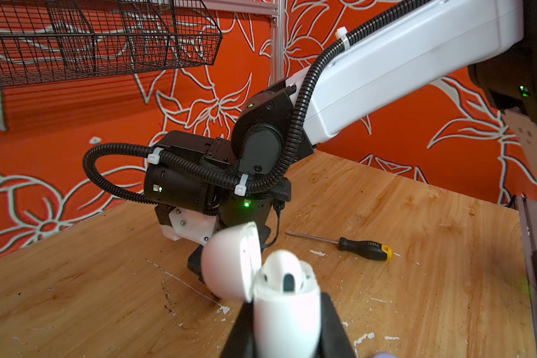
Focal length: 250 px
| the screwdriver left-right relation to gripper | right |
